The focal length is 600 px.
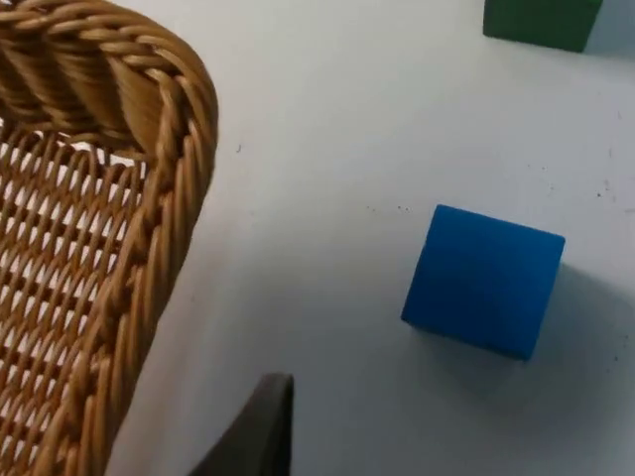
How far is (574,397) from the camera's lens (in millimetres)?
264

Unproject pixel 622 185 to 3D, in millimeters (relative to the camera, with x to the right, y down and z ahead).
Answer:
(140, -32, 279)

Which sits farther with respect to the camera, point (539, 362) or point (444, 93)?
point (444, 93)

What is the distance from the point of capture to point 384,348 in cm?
28.7

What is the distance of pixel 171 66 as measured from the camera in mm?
176

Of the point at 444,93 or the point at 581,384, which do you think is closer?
the point at 581,384

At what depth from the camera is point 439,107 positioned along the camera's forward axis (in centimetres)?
30.8

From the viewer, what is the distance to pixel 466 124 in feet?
0.992

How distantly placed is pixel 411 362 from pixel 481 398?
3.4cm

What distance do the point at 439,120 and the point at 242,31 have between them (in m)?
0.124

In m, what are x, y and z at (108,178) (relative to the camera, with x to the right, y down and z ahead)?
(-0.092, -0.035, 0.271)

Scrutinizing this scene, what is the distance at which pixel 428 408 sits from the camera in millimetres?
277

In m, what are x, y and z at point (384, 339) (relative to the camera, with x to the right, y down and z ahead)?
(0.032, 0.040, 0.288)

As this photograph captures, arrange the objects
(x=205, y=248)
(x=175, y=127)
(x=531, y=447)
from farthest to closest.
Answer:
(x=205, y=248), (x=531, y=447), (x=175, y=127)

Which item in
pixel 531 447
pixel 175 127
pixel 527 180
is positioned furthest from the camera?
pixel 527 180

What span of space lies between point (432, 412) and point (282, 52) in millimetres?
206

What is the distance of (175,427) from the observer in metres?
0.302

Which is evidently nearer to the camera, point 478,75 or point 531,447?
point 531,447

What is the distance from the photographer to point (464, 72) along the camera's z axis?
12.15 inches

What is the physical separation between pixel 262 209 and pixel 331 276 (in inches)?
2.06

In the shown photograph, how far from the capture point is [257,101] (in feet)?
1.087

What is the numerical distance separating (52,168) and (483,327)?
0.652 ft

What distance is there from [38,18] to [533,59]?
0.741ft
